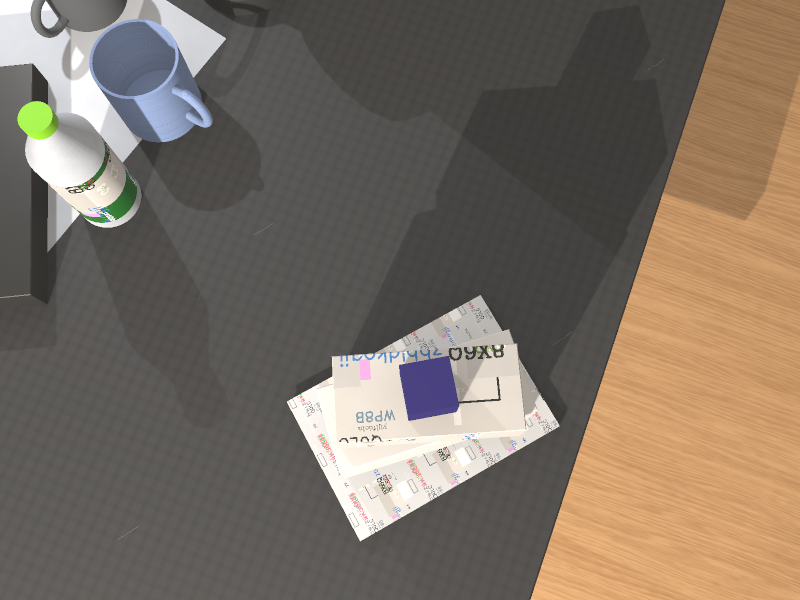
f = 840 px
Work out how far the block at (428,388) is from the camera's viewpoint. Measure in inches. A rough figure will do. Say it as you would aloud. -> twenty-six inches
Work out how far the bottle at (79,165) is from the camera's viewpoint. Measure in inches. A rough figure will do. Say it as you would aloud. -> thirty inches
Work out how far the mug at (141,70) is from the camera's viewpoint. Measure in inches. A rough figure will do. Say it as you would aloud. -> thirty-seven inches
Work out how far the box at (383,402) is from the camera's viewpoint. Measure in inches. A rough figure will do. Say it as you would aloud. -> twenty-seven inches
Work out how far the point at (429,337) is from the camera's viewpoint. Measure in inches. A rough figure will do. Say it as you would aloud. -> thirty-four inches
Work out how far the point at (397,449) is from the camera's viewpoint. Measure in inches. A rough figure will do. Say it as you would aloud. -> twenty-nine inches
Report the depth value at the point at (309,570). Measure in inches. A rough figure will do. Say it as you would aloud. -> thirty-two inches
